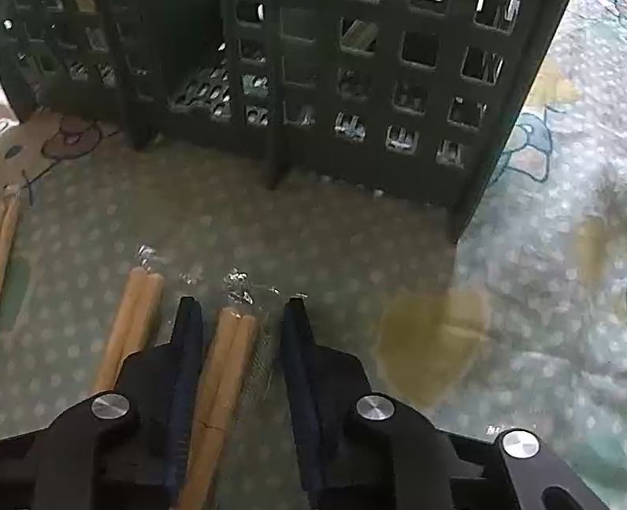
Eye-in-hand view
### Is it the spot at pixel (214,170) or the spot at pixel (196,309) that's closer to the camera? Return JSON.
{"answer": "spot at pixel (196,309)"}

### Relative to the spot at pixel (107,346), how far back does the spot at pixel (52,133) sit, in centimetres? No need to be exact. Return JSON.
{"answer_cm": 4}

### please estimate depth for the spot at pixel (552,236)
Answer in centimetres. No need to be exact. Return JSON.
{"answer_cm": 13}

